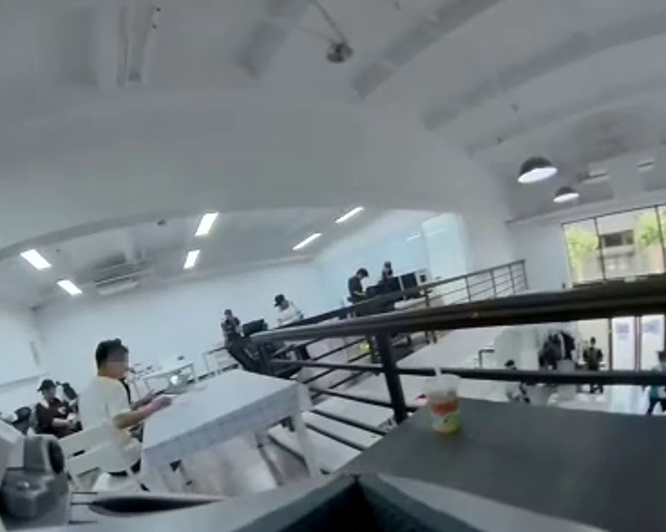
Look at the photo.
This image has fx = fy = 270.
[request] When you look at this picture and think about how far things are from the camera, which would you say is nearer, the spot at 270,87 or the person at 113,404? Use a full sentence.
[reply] The nearer to the camera, of the spot at 270,87 and the person at 113,404, is the person at 113,404.
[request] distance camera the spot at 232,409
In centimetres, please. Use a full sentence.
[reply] The distance from the camera to the spot at 232,409 is 115.2 centimetres.
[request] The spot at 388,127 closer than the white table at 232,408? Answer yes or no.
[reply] no
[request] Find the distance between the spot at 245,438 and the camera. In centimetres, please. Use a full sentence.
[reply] In camera coordinates, the spot at 245,438 has a depth of 228.9 centimetres.
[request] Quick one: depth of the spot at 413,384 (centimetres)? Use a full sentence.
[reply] The spot at 413,384 lies at roughly 282.6 centimetres from the camera.
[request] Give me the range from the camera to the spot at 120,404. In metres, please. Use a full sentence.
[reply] The spot at 120,404 sits 1.331 metres from the camera.
